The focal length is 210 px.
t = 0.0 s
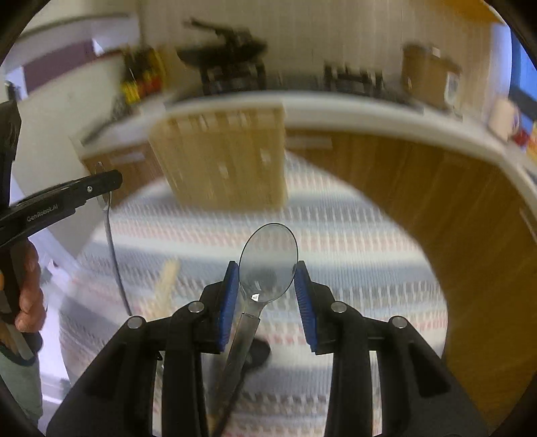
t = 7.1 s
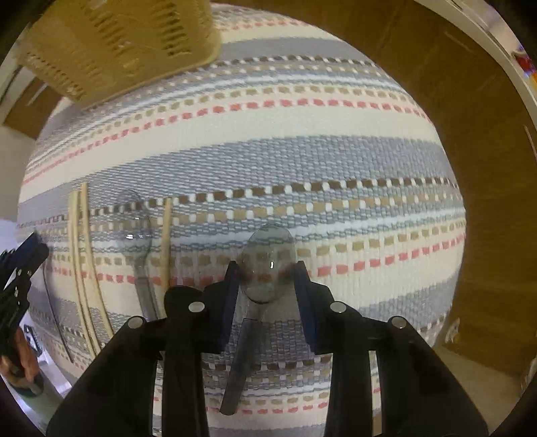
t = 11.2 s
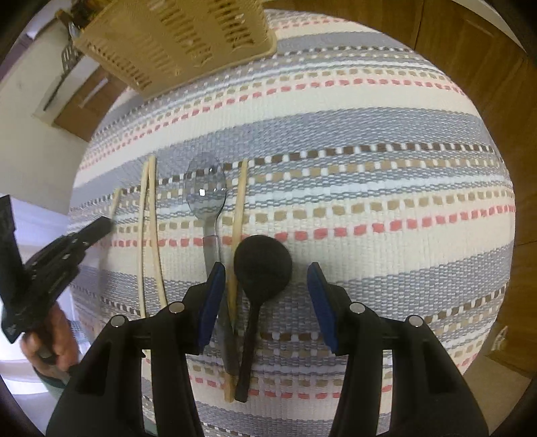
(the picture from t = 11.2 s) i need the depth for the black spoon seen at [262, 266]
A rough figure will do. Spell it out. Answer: Twelve centimetres.
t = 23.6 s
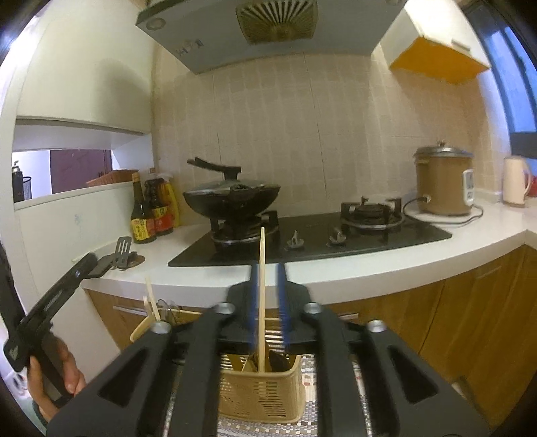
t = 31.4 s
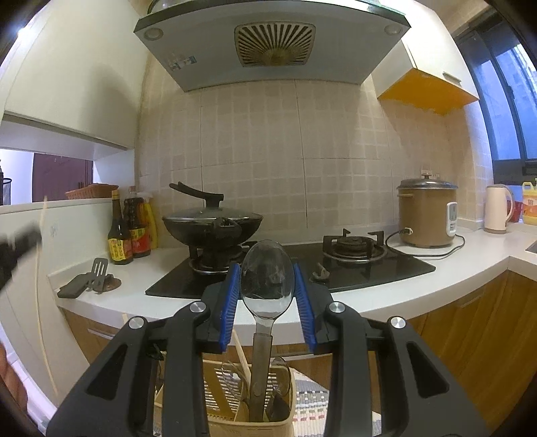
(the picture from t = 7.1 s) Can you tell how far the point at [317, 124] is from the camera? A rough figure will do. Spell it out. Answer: Fourteen centimetres.
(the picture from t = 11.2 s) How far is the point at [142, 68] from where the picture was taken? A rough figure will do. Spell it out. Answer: Fifteen centimetres.
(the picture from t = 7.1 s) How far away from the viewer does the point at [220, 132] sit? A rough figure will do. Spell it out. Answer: Fourteen centimetres.
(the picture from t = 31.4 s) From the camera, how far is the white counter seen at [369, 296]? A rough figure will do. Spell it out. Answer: Thirty-five centimetres.
